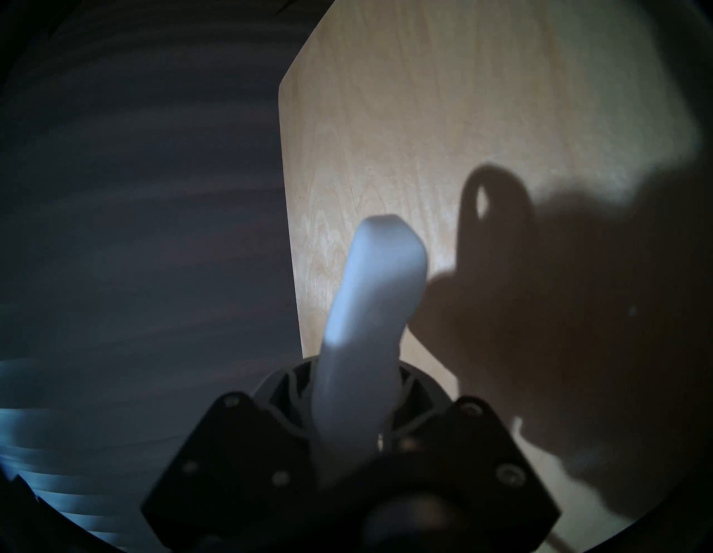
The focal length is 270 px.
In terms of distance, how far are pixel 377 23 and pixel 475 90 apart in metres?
0.072

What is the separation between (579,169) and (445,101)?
5.1cm

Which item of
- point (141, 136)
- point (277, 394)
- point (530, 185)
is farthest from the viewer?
point (141, 136)

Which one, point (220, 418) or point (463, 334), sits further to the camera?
point (463, 334)

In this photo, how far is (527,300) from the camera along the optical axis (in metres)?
0.073

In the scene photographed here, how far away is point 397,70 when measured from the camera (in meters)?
0.103

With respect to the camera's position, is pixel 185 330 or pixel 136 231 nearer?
pixel 136 231

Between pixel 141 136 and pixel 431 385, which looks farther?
pixel 141 136

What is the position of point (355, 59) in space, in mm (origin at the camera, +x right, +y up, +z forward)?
(1, 113, 131)

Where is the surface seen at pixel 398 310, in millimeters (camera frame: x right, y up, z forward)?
(13, -10, 75)

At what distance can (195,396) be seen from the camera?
39.53 inches

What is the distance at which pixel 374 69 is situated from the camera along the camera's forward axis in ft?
0.386

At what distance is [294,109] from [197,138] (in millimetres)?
692

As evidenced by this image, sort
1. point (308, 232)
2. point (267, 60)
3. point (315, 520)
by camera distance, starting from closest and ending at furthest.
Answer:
1. point (315, 520)
2. point (308, 232)
3. point (267, 60)

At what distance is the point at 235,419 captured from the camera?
69 mm

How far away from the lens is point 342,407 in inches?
2.91

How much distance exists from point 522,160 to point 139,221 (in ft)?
3.216

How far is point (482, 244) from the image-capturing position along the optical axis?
0.084 m

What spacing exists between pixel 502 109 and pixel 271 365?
117.5 cm

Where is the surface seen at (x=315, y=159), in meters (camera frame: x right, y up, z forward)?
(-0.030, 0.091, 0.210)

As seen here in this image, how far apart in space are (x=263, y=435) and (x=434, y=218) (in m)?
0.090

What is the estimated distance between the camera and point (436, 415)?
0.247 feet

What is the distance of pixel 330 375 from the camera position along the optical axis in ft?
0.249
